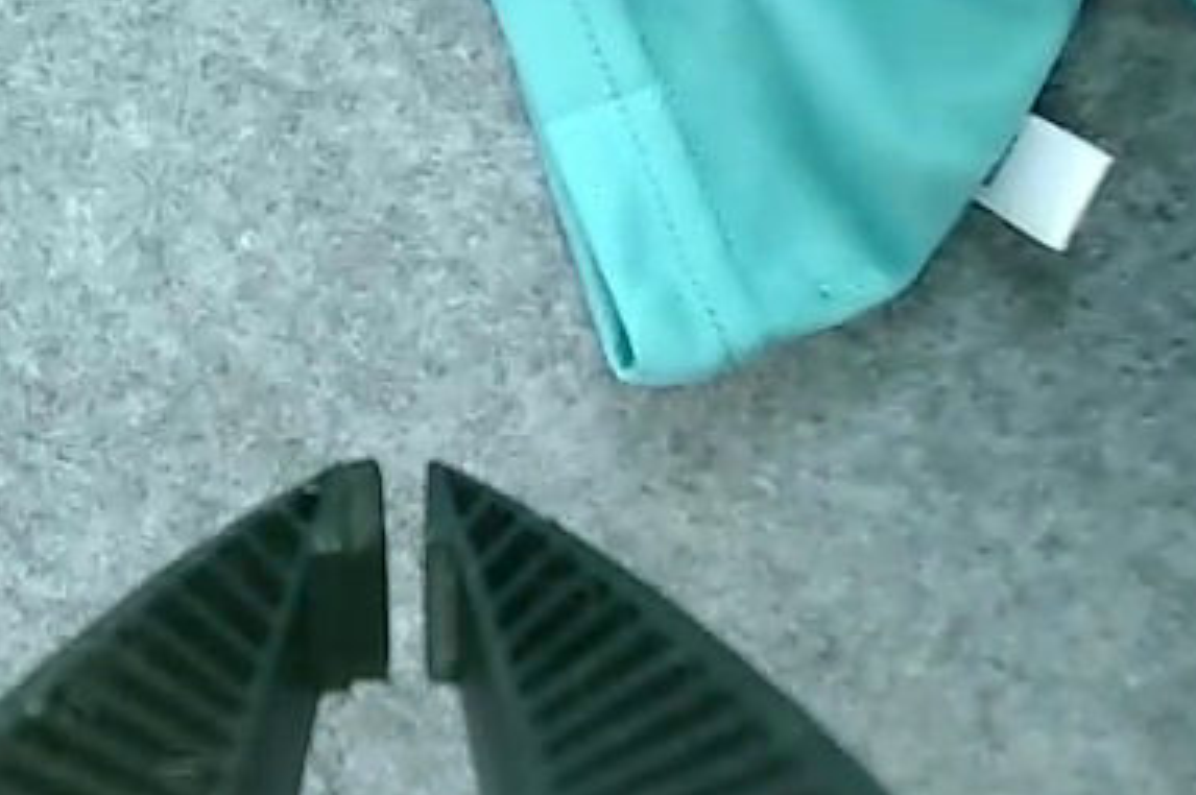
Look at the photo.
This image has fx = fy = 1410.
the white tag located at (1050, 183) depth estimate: 18 centimetres
